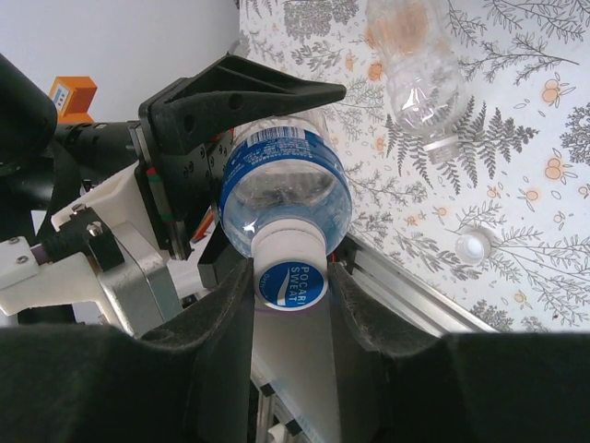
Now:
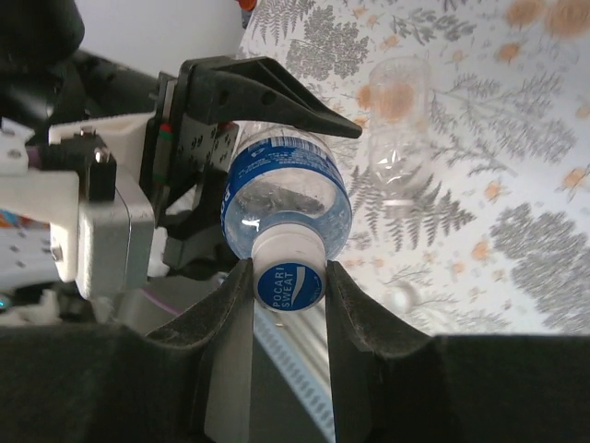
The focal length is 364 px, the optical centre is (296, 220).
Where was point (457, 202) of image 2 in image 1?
[511, 120]
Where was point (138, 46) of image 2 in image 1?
[149, 72]
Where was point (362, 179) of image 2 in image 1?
[398, 127]
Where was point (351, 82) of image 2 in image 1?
[355, 24]
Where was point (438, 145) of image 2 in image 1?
[470, 60]
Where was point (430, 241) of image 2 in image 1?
[492, 172]
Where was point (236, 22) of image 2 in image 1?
[232, 3]
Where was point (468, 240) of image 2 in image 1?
[536, 159]
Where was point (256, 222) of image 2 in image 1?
moved
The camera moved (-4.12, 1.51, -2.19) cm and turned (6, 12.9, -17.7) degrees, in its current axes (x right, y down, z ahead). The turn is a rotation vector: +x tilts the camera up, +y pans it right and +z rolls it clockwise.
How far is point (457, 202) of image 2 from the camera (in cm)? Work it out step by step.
In image 1: (511, 120)
Lens distortion: small
With the camera's turn undone = (511, 120) rotated by (-6, -12.9, 17.7) degrees = (423, 217)
Shift in x = 423 - 457 = -34 px
Pixels from centre = 423 - 296 = 127 px
Depth = (focal length * move right - pixels from centre * move ahead) / shift = (364 * (-4.12) - 127 * (-2.19)) / (-34) = (-1499.68 - (-278.13)) / (-34) = -1221.55 / (-34) = 35.9 cm
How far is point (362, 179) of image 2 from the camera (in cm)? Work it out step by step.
In image 1: (398, 127)
Lens distortion: small
With the camera's turn undone = (398, 127) rotated by (-6, -12.9, 17.7) degrees = (330, 190)
Shift in x = 330 - 362 = -32 px
Pixels from centre = 330 - 296 = 34 px
Depth = (focal length * move right - pixels from centre * move ahead) / shift = (364 * (-4.12) - 34 * (-2.19)) / (-32) = (-1499.68 - (-74.46)) / (-32) = -1425.22 / (-32) = 44.5 cm
